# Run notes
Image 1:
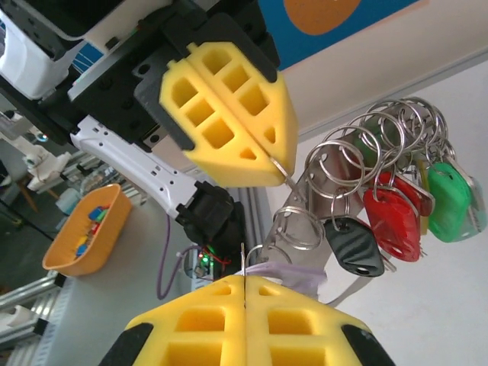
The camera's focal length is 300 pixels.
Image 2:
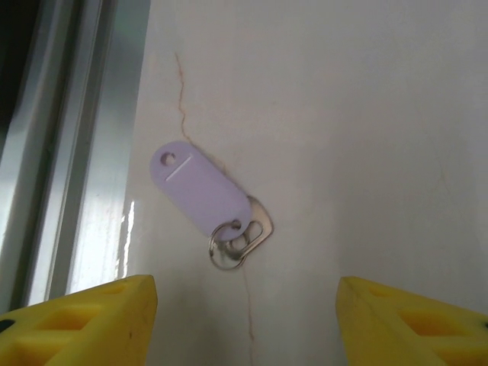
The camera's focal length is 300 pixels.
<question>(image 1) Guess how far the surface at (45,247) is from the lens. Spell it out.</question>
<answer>two thousand six hundred fifty-seven millimetres</answer>
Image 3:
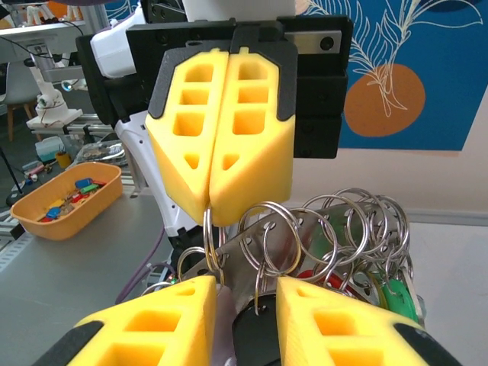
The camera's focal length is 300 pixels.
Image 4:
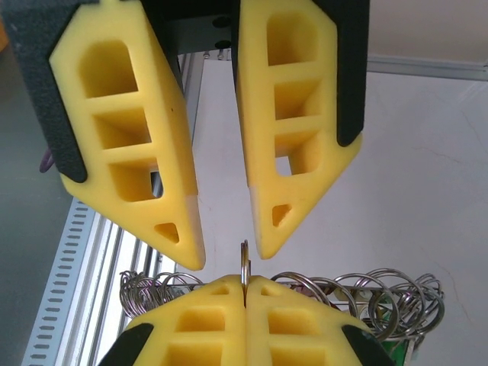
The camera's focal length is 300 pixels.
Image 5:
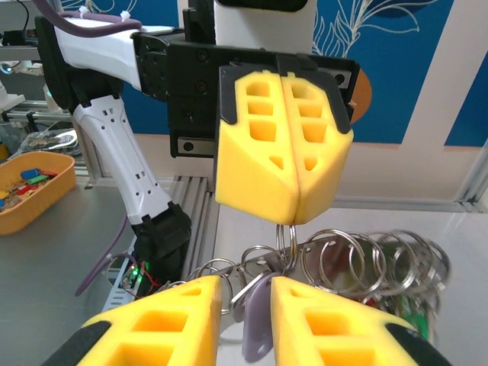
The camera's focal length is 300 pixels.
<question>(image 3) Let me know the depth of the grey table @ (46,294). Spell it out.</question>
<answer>five hundred fifty-seven millimetres</answer>
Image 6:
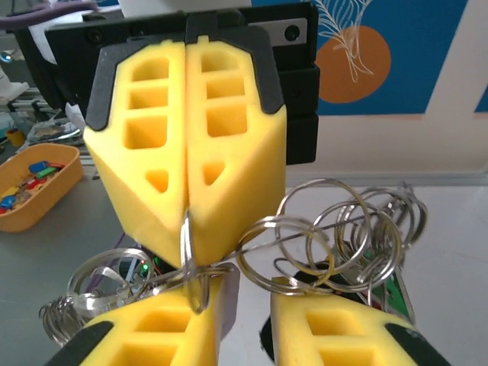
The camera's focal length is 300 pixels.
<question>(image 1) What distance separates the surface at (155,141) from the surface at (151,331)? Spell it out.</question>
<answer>one hundred thirty-six millimetres</answer>
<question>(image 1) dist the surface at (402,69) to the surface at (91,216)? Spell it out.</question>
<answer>eight hundred ninety millimetres</answer>
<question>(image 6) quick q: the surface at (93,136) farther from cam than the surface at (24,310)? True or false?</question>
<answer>false</answer>
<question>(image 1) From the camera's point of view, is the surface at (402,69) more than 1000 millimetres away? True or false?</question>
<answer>false</answer>
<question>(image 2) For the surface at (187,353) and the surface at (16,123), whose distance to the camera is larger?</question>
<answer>the surface at (16,123)</answer>
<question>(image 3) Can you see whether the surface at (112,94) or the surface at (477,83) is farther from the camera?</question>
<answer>the surface at (477,83)</answer>
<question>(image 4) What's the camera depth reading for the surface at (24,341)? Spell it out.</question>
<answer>three hundred seventy-eight millimetres</answer>
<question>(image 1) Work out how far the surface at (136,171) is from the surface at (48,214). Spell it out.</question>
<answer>three thousand two hundred eighty-three millimetres</answer>
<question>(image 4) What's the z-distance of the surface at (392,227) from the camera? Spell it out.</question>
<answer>four hundred seventy-two millimetres</answer>
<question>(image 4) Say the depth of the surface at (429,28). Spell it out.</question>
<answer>six hundred thirty-eight millimetres</answer>
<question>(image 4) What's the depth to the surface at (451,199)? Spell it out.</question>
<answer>five hundred millimetres</answer>
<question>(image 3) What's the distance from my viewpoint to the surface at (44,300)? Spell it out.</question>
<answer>five hundred forty-six millimetres</answer>
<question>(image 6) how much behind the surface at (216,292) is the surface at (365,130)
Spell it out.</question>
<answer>six hundred thirty-one millimetres</answer>
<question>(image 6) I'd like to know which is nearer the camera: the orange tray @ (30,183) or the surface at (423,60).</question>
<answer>the surface at (423,60)</answer>
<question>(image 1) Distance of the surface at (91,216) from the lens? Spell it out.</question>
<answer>eight hundred forty-three millimetres</answer>
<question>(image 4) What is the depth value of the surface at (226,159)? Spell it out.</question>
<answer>five hundred nine millimetres</answer>
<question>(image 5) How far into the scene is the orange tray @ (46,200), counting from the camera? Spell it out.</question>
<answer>six hundred seventy millimetres</answer>
